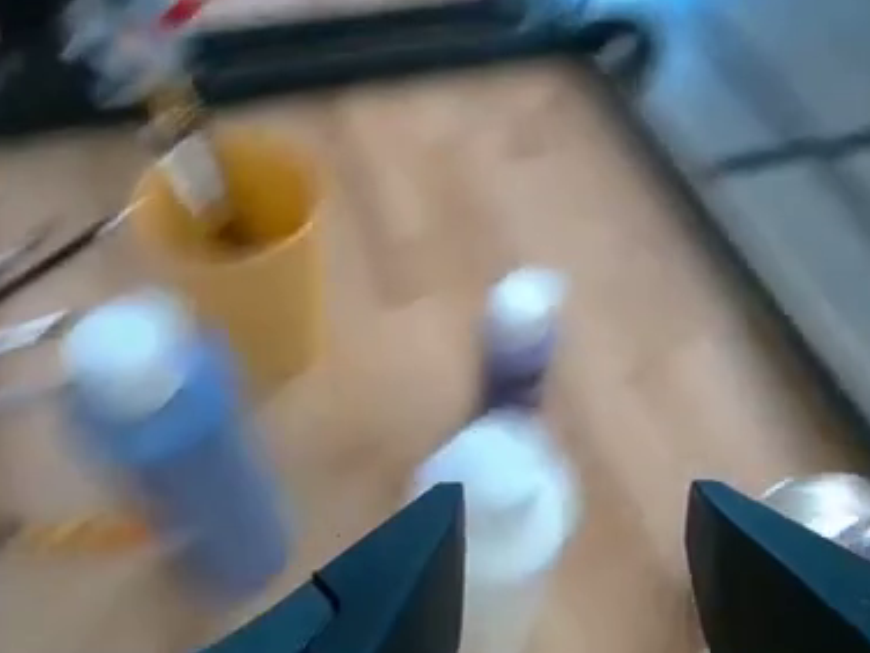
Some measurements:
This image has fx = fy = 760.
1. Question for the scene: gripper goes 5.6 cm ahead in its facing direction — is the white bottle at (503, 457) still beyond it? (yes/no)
yes
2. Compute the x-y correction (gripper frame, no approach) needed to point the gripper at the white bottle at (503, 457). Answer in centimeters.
The sideways and vertical offset from the gripper's axis to the white bottle at (503, 457) is 1.6 cm to the left and 3.2 cm down.
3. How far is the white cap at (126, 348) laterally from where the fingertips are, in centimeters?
Something like 12.2 cm to the left.
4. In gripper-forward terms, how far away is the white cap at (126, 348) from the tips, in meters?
0.106 m ahead.
